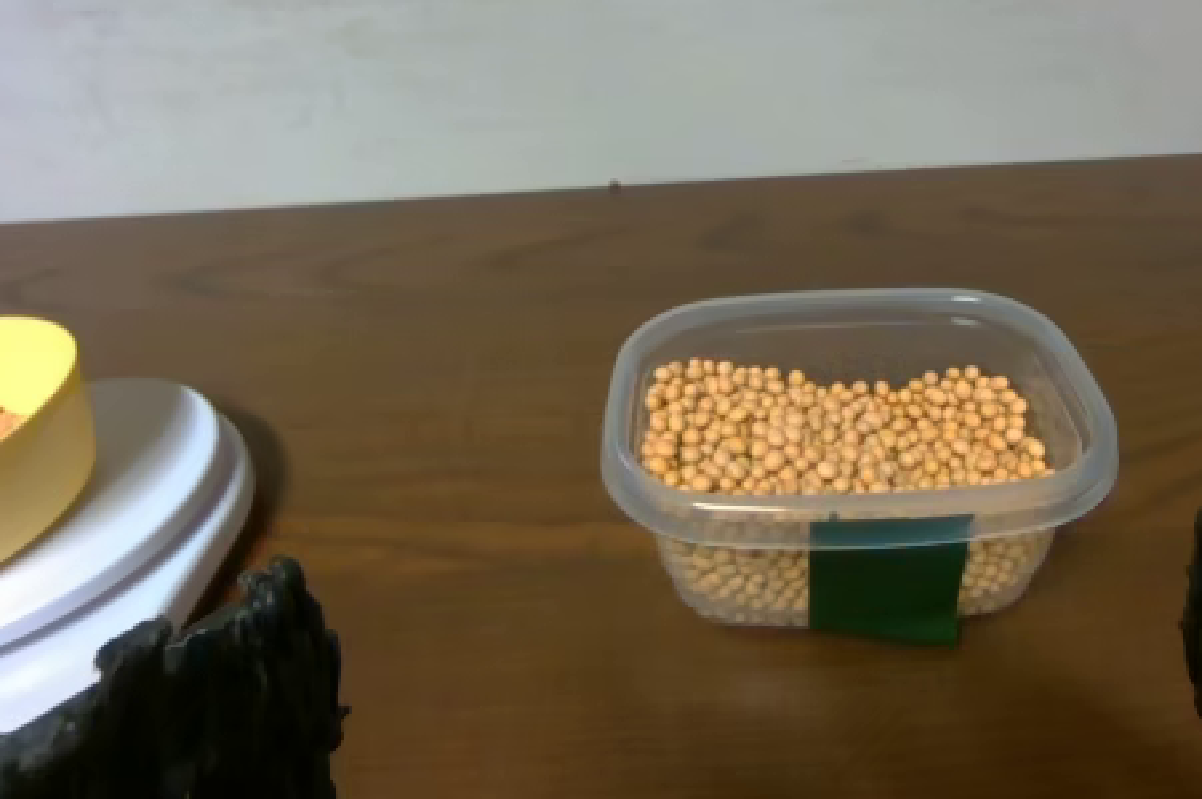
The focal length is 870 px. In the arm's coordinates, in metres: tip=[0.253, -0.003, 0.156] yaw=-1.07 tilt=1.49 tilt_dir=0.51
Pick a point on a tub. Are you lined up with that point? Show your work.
Tub: pixel (856, 459)
Where the gripper would land if it went straight down: below the image
Offset right in the image ≈ 0.038 m
Offset up in the image ≈ 0.161 m
Image right, in the arm's axes = (cos(yaw), sin(yaw)) = (cos(-1.07), sin(-1.07)) = (0.480, -0.877)
Image up, in the arm's axes = (-sin(yaw), cos(yaw)) = (0.877, 0.480)
Move = offset right × image right + offset up × image up = 0.038 × (0.480, -0.877) + 0.161 × (0.877, 0.480) = (0.159, 0.044) m
New position = tip + move = (0.253, -0.003) + (0.159, 0.044) = (0.412, 0.041) m
Distance to move = √(0.159² + 0.044²) = 0.165 m
Lined up (within 0.02 m)? 0.165 ≥ 0.02, so no
